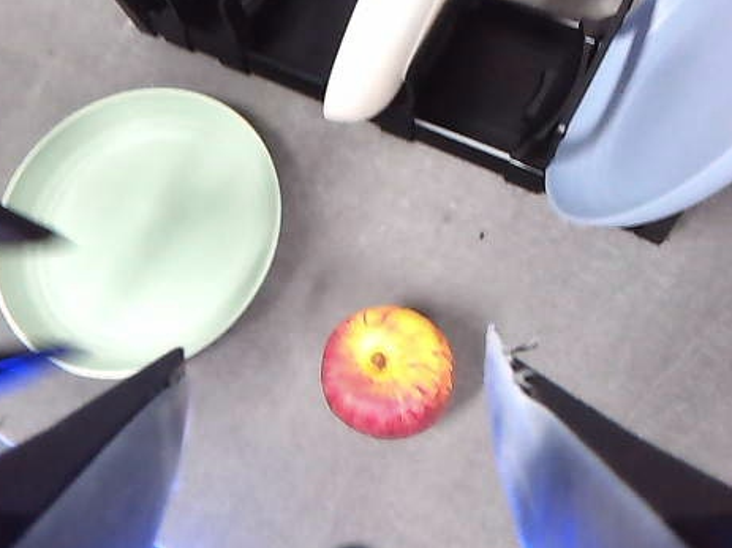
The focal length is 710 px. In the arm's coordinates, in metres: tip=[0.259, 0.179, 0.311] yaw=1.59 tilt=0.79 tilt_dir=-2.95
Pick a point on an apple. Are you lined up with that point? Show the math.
Apple: at (389, 368)
Going straight down, the gripper lands at: (424, 480)
Error right in the picture: about -0.013 m
Error up in the picture: about 0.049 m
Picture right, in the arm's axes = (cos(yaw), sin(yaw)) = (cos(1.59), sin(1.59)) = (-0.019, 1.000)
Picture up, in the arm's axes = (-sin(yaw), cos(yaw)) = (-1.000, -0.019)
Move = error right * picture right + error up * picture up = -0.013 * (-0.019, 1.000) + 0.049 * (-1.000, -0.019) = (-0.049, -0.014) m
Target = tip + move = (0.259, 0.179) + (-0.049, -0.014) = (0.210, 0.165) m
Length of the move = sqrt((-0.049)^2 + (-0.014)^2) = 0.051 m
Lined up (within 0.02 m)? 0.051 >= 0.02, so no
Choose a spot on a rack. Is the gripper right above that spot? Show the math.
Rack: at (301, 11)
Going straight down, the gripper lands at: (424, 480)
Error right in the picture: about -0.078 m
Error up in the picture: about 0.320 m
Picture right, in the arm's axes = (cos(yaw), sin(yaw)) = (cos(1.59), sin(1.59)) = (-0.019, 1.000)
Picture up, in the arm's axes = (-sin(yaw), cos(yaw)) = (-1.000, -0.019)
Move = error right * picture right + error up * picture up = -0.078 * (-0.019, 1.000) + 0.320 * (-1.000, -0.019) = (-0.319, -0.084) m
Target = tip + move = (0.259, 0.179) + (-0.319, -0.084) = (-0.060, 0.095) m
Length of the move = sqrt((-0.319)^2 + (-0.084)^2) = 0.330 m
Lined up (within 0.02 m)? 0.330 >= 0.02, so no
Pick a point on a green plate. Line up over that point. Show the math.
Green plate: at (143, 225)
Going straight down, the gripper lands at: (424, 480)
Error right in the picture: about -0.185 m
Error up in the picture: about 0.164 m
Picture right, in the arm's axes = (cos(yaw), sin(yaw)) = (cos(1.59), sin(1.59)) = (-0.019, 1.000)
Picture up, in the arm's axes = (-sin(yaw), cos(yaw)) = (-1.000, -0.019)
Move = error right * picture right + error up * picture up = -0.185 * (-0.019, 1.000) + 0.164 * (-1.000, -0.019) = (-0.160, -0.188) m
Target = tip + move = (0.259, 0.179) + (-0.160, -0.188) = (0.099, -0.009) m
Length of the move = sqrt((-0.160)^2 + (-0.188)^2) = 0.247 m
Lined up before moving (within 0.02 m)? 0.247 >= 0.02, so no
